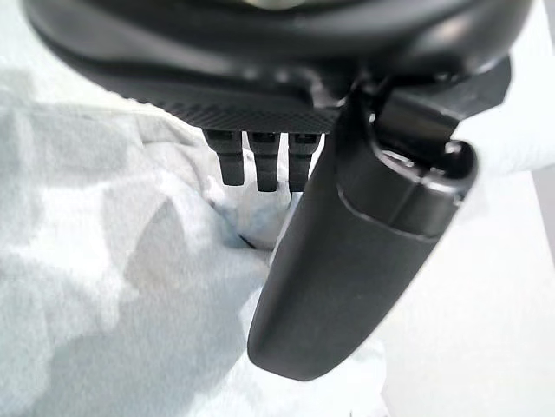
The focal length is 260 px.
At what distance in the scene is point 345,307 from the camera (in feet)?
0.205

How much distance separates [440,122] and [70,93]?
0.268 meters

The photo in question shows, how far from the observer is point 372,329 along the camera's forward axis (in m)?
0.067

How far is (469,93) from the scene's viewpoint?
48 millimetres

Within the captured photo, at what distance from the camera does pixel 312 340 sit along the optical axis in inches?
2.69

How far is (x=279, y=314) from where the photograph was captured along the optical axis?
0.219 feet

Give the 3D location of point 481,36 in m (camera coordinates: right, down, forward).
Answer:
(0.032, -0.030, 0.043)

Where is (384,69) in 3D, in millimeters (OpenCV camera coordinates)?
(18, -28, 49)

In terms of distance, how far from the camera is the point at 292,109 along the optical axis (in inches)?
2.39

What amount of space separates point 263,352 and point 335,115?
0.216 ft

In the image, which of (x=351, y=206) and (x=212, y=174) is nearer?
(x=351, y=206)

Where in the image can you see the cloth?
[103,243]

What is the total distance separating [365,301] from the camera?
0.202 ft

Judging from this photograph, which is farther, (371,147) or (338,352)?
(338,352)

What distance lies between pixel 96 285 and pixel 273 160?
5.35 inches

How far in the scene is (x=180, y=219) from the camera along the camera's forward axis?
20.5 cm

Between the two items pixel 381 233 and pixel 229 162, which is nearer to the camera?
pixel 381 233
